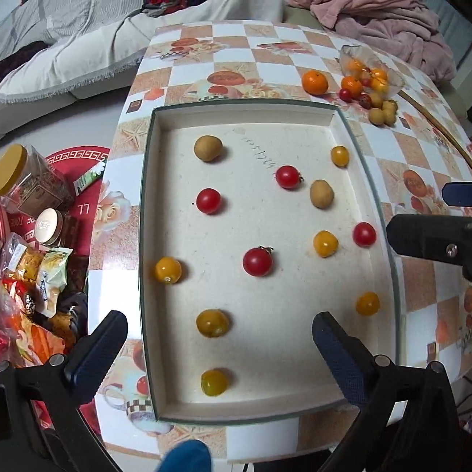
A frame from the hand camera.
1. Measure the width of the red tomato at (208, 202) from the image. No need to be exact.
Roughly 20 mm.
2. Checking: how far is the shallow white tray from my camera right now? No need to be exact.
Roughly 167 mm.
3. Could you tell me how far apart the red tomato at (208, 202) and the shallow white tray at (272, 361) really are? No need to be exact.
Roughly 144 mm.
